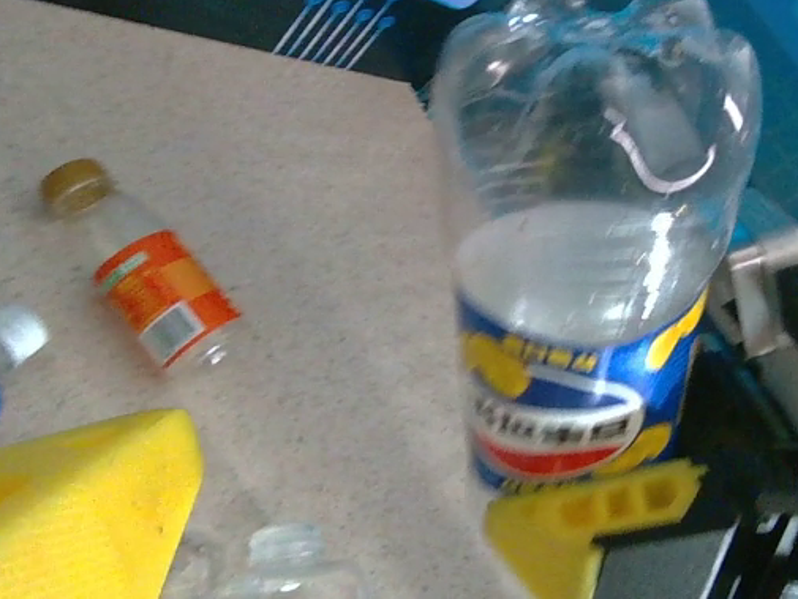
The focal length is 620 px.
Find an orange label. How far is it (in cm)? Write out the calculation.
Pixel: (152, 282)
Edges: (127, 247), (199, 339)
Size in the image = sqrt((199 - 127)^2 + (339 - 247)^2) = 117 px
True size: about 7.3 cm
Depth = focal length * true size / size in the image = 620 * 7.3 / 117 = 38.7 cm
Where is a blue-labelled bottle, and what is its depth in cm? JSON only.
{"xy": [598, 133], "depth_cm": 11.3}
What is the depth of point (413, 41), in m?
0.807
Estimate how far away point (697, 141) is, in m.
0.115
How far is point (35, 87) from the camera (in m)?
0.458
